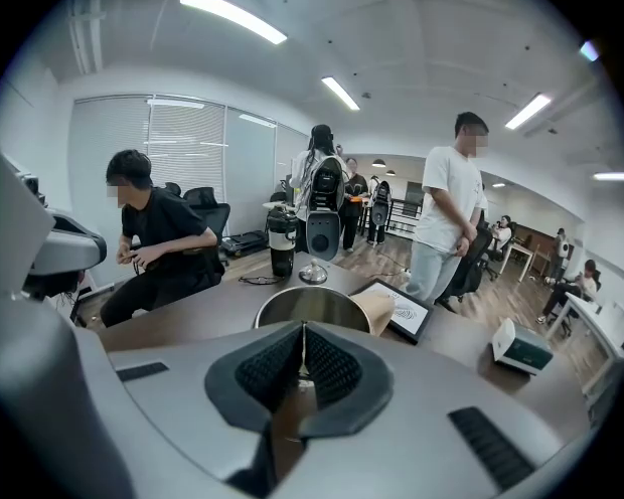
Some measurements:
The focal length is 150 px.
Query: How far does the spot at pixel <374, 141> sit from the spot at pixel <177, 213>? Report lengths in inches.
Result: About 182.5 in.
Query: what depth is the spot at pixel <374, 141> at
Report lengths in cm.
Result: The camera is 345.4 cm from the spot at pixel <374, 141>.
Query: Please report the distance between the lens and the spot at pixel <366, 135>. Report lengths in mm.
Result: Approximately 3491 mm.
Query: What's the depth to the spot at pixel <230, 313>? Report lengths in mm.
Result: Around 316 mm.
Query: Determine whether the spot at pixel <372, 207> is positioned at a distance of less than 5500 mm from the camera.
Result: yes
